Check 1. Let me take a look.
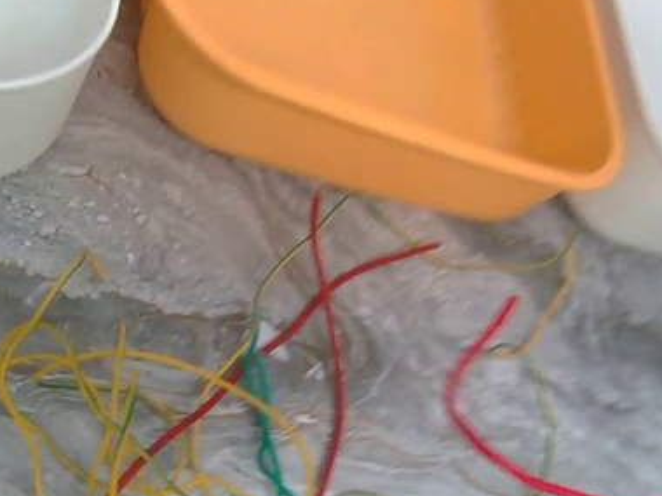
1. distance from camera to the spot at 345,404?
29.3 cm
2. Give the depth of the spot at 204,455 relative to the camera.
25.3 cm
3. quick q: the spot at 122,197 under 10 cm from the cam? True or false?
false
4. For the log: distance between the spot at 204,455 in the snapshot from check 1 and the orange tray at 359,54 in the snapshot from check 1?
23.7 cm
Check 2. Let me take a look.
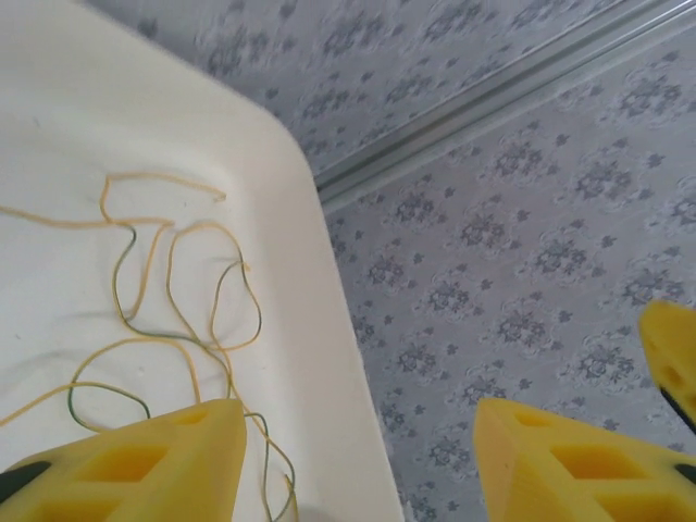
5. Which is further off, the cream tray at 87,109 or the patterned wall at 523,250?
the patterned wall
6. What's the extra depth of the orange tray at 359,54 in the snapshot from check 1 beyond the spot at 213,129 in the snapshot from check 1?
10.1 cm
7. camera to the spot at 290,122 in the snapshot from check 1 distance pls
27.4 cm
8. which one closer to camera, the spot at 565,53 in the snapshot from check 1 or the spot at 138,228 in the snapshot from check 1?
the spot at 138,228 in the snapshot from check 1
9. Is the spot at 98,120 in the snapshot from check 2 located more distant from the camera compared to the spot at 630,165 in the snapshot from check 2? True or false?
false
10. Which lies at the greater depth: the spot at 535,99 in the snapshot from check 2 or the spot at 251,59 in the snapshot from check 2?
the spot at 535,99 in the snapshot from check 2
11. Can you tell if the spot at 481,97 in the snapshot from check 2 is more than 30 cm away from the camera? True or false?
true
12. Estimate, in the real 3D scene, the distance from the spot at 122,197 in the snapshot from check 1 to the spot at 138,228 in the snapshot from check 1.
1.5 cm
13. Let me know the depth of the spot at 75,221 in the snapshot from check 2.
25.1 cm
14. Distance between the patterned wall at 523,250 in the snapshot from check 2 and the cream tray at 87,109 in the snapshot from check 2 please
41.4 cm
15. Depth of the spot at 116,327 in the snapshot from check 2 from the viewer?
25.0 cm
